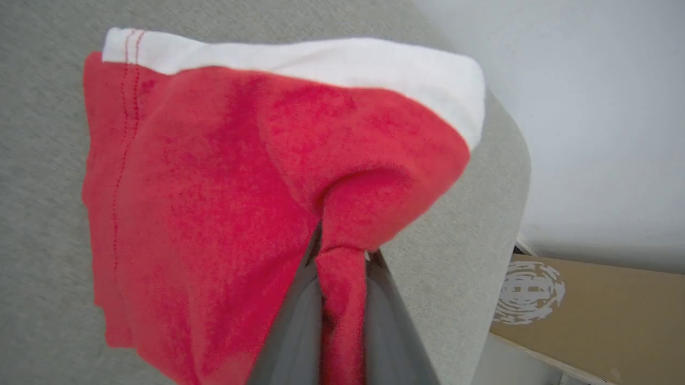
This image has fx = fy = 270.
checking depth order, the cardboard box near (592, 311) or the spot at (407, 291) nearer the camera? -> the spot at (407, 291)
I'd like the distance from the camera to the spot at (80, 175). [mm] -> around 143 millimeters
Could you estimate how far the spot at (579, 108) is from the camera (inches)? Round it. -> around 14 inches
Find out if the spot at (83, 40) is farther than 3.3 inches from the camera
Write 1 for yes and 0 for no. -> 1
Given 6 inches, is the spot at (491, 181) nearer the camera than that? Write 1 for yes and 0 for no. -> 0
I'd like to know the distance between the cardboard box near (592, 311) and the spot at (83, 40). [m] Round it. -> around 0.88 meters
